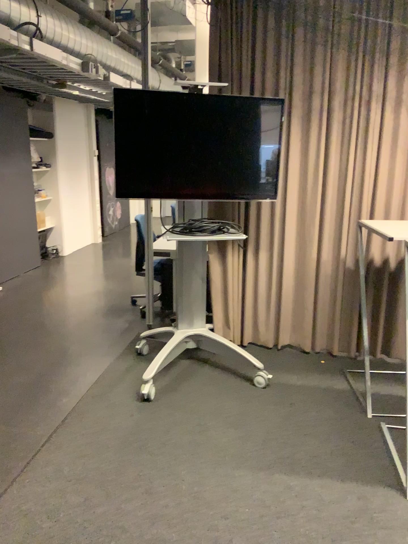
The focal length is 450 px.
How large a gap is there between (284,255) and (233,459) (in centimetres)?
160

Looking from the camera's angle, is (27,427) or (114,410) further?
(114,410)

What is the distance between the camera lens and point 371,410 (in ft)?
9.04

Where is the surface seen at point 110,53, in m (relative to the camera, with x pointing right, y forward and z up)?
(-0.92, 4.50, 2.12)

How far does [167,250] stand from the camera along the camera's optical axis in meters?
3.18

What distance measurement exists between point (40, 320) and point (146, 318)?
3.90 feet

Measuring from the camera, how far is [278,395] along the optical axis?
292 cm

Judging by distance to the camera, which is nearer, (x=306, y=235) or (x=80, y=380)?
(x=80, y=380)

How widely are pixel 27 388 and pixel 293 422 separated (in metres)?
1.71

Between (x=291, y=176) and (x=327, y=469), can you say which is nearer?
(x=327, y=469)

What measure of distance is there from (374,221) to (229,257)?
108 centimetres

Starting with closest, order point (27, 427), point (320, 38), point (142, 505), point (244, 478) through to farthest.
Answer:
point (142, 505) → point (244, 478) → point (27, 427) → point (320, 38)

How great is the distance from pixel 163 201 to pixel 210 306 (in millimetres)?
908

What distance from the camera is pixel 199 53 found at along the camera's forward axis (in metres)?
3.12

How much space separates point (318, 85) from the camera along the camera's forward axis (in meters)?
3.10

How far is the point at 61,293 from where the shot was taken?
4.95 m

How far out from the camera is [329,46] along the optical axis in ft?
9.78

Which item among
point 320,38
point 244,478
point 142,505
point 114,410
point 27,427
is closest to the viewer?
point 142,505

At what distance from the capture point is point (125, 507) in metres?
1.99

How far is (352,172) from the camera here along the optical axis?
10.5ft

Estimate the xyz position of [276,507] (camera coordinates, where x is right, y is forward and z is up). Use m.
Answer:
(0.32, 2.00, -1.07)

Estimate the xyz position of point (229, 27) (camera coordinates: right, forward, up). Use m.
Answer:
(0.18, 3.08, 1.63)

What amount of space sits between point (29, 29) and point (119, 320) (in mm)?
2441
